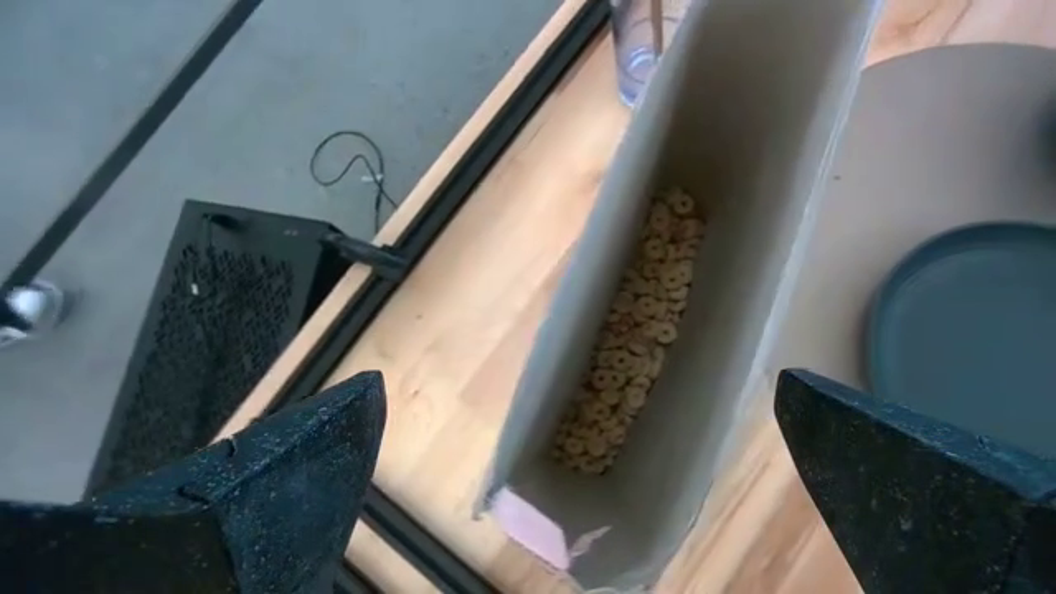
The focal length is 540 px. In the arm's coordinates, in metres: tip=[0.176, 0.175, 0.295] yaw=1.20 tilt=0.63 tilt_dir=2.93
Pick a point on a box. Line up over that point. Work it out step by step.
Box: pixel (693, 248)
Going straight down, the gripper lands at: (597, 435)
Gap right in the picture ≈ 0.072 m
Gap up in the picture ≈ 0.124 m
Picture right, in the arm's axes = (cos(yaw), sin(yaw)) = (cos(1.20), sin(1.20)) = (0.362, 0.932)
Picture up, in the arm's axes = (-sin(yaw), cos(yaw)) = (-0.932, 0.362)
Move = gap right × picture right + gap up × picture up = 0.072 × (0.362, 0.932) + 0.124 × (-0.932, 0.362) = (-0.090, 0.112) m
Target = tip + move = (0.176, 0.175) + (-0.090, 0.112) = (0.086, 0.287) m
Distance to move = √((-0.090)² + 0.112²) = 0.144 m
Lined up before moving (within 0.02 m)? 0.144 ≥ 0.02, so no
